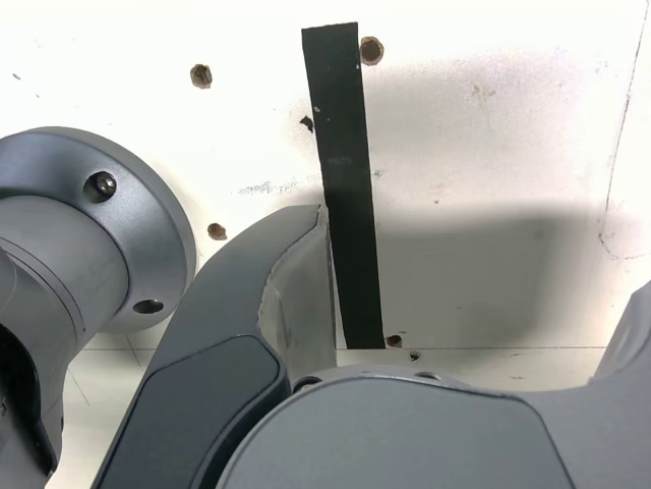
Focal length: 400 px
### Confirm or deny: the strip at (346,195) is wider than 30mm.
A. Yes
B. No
B. No

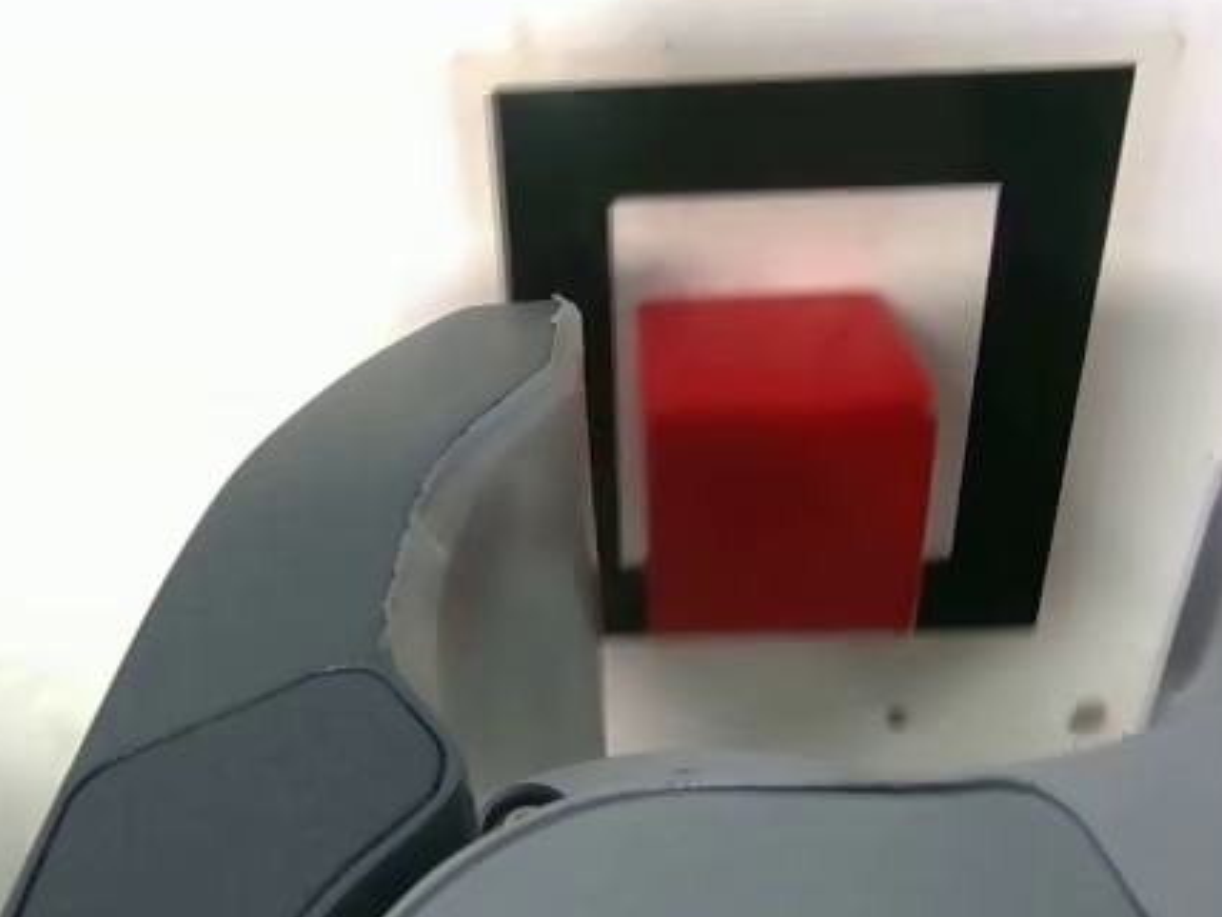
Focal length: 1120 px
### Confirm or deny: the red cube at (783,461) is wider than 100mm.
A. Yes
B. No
B. No

